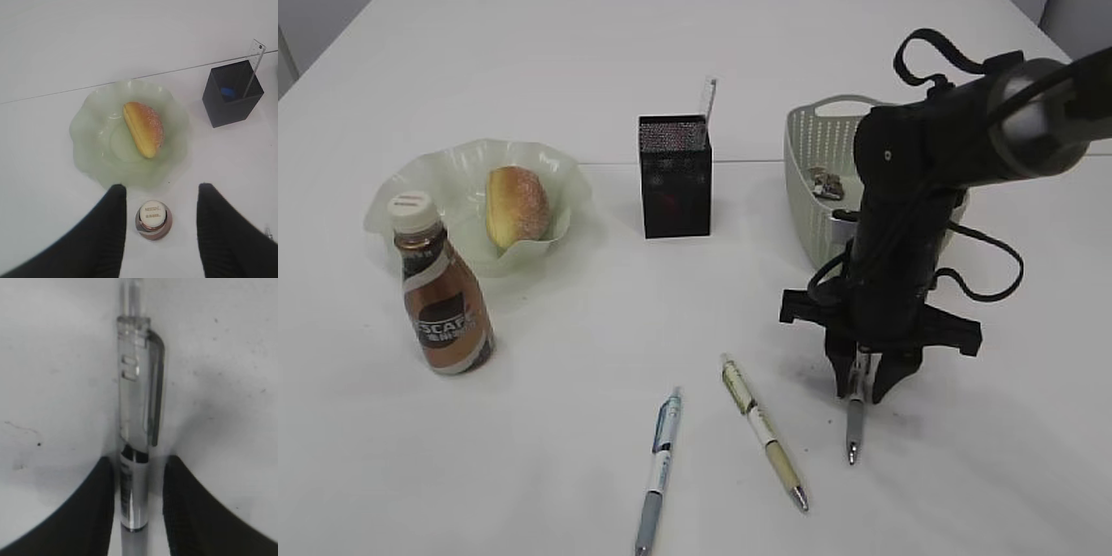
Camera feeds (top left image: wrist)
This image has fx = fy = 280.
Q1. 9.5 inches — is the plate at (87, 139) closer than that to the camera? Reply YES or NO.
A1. NO.

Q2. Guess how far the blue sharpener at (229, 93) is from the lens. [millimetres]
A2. 540 millimetres.

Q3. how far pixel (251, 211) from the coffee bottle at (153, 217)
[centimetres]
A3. 23.6 centimetres.

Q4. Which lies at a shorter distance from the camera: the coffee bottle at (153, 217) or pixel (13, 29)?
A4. The coffee bottle at (153, 217).

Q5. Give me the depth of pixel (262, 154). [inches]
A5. 21.1 inches.

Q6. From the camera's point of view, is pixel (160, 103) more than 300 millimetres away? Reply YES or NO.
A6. YES.

